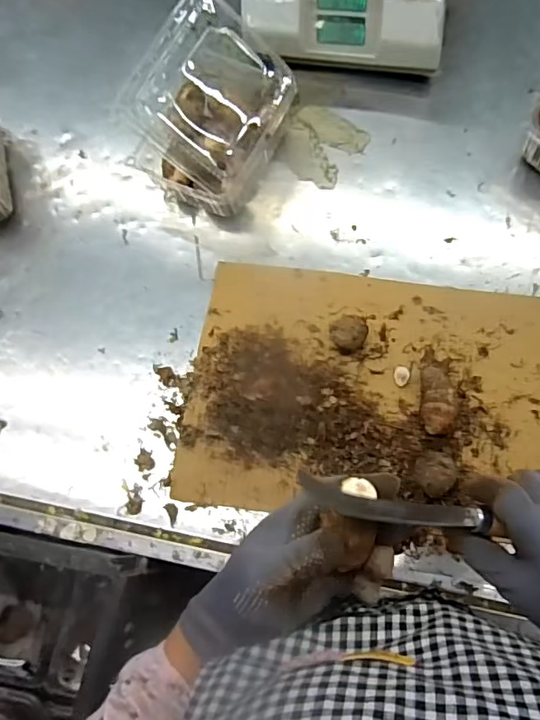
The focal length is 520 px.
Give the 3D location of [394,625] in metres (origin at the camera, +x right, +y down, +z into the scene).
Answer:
(0.080, 0.171, 0.310)

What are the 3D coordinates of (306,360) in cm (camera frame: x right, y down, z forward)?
(4.2, 0.3, 56.0)

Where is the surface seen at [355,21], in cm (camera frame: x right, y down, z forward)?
(10.4, -38.0, 63.5)

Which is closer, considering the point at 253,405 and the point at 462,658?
the point at 462,658

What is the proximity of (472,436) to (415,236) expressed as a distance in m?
0.24

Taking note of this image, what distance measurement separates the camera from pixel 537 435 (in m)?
0.51

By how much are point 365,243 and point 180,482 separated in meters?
0.34

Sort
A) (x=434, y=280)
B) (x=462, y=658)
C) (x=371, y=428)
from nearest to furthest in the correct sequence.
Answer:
(x=462, y=658), (x=371, y=428), (x=434, y=280)

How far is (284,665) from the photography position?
0.879ft

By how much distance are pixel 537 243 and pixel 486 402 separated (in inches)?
8.38

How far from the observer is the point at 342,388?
54.1 cm

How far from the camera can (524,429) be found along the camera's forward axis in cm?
51.3

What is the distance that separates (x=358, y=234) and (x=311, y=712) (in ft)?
1.66

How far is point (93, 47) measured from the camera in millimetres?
735

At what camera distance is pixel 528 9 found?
700mm

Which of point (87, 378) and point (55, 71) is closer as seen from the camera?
point (87, 378)

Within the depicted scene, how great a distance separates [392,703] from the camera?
0.23m

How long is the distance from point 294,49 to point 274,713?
26.85 inches

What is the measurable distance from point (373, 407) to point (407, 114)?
37.4 cm

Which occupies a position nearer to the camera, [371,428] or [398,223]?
[371,428]

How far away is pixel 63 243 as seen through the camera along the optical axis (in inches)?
26.10

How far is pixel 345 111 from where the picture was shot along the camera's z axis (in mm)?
668

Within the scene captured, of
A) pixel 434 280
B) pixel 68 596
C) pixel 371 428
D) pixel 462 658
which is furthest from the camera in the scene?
pixel 68 596
